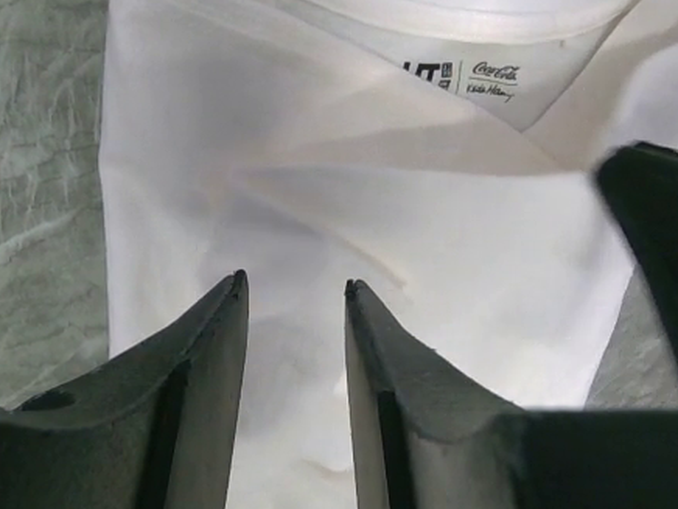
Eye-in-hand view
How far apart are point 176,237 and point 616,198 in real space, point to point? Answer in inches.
4.8 inches.
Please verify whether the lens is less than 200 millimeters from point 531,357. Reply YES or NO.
NO.
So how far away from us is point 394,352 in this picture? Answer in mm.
97 millimeters.
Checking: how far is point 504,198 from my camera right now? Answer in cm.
23.8 centimeters.
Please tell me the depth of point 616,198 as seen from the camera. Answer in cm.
15.1 centimeters.
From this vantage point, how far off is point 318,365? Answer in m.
0.230 meters.
